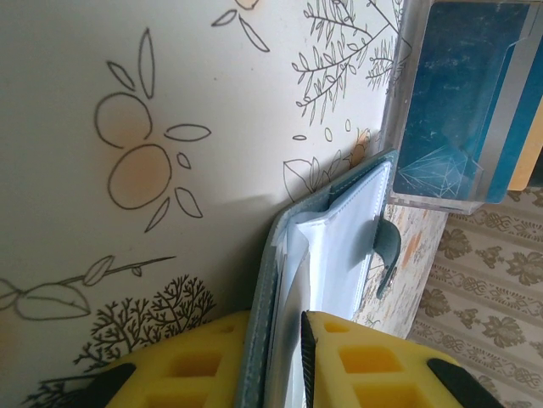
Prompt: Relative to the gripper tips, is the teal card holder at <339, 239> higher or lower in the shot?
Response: higher

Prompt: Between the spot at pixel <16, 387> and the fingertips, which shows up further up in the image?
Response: the fingertips

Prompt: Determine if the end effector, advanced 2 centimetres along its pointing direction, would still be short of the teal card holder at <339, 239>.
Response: yep

